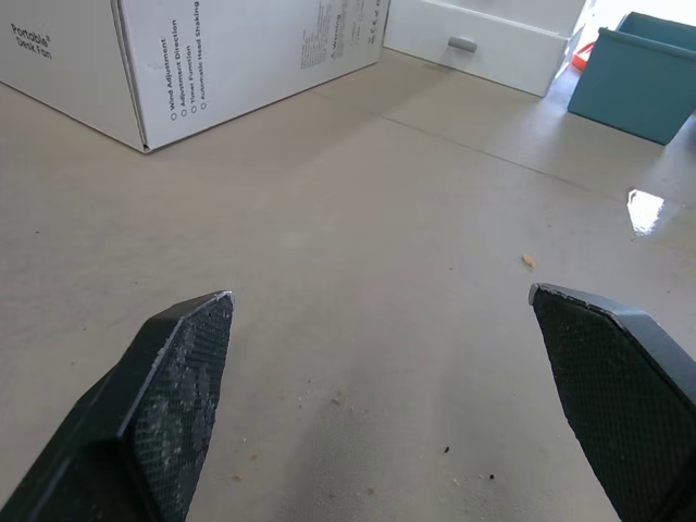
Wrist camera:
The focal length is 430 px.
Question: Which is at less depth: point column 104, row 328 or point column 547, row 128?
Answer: point column 104, row 328

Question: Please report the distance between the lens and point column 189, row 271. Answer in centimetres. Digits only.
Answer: 16.4

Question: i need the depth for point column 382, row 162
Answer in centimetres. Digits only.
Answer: 24.8

